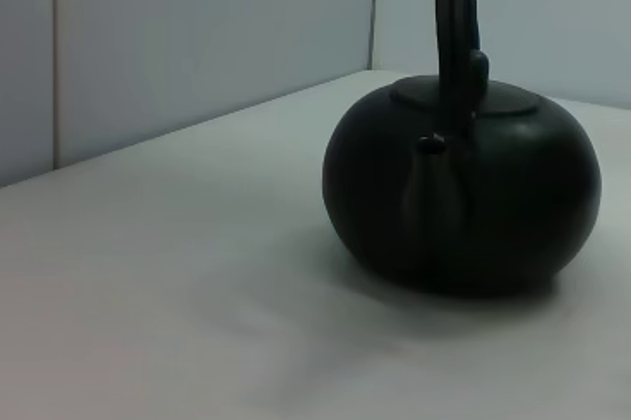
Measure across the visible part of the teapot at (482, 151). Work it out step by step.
Physical span ≈ 11.8 cm
Edges: (377, 89), (596, 218)
Span in pixels = √((596 - 377)² + (218 - 89)²) = 254 px
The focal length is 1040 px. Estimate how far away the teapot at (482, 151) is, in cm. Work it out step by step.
Distance = focal length · physical span / span in pixels = 1040 · 11.8 / 254 = 48.3 cm
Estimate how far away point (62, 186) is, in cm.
61.5
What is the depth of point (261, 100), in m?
0.828
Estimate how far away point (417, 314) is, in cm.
46.8
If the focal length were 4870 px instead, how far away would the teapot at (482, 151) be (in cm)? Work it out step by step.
Distance = focal length · physical span / span in pixels = 4870 · 11.8 / 254 = 226.2 cm
